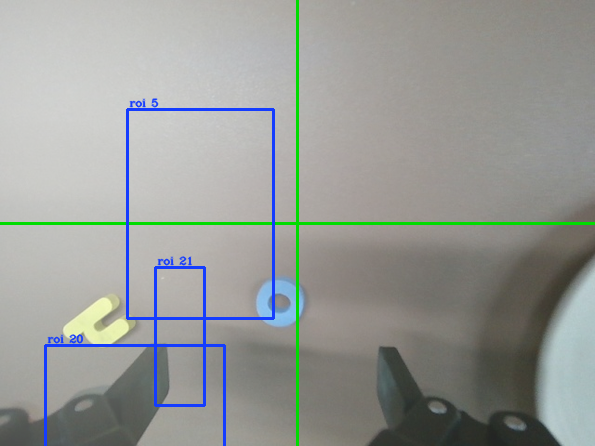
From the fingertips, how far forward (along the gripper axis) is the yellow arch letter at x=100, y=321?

3.6 centimetres

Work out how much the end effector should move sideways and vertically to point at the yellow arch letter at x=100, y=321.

10.0 centimetres to the left / 0.2 centimetres up

